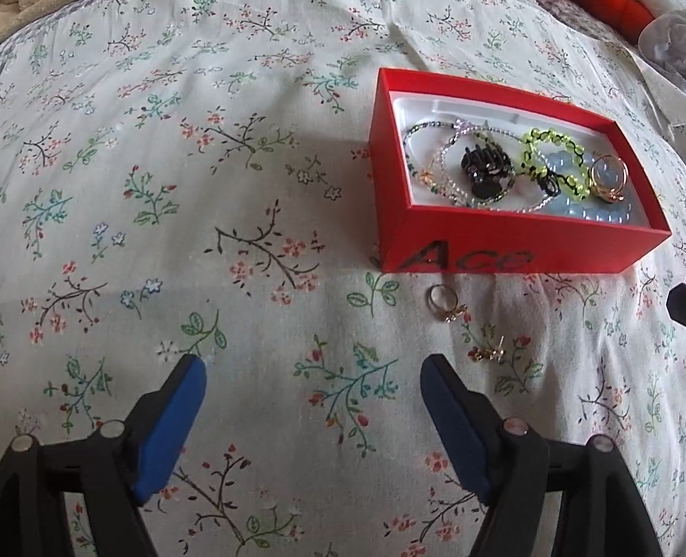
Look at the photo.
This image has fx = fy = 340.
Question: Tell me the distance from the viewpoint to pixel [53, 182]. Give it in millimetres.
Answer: Pixel [53, 182] sits about 164 millimetres away.

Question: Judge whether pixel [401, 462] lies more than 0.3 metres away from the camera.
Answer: Nope

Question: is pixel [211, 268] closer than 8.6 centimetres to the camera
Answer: Nope

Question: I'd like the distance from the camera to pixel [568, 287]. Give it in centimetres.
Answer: Looks like 17.1 centimetres.

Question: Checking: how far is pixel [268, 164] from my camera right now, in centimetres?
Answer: It's roughly 18.3 centimetres from the lens.

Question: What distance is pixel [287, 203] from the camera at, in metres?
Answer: I'd estimate 0.175 metres.

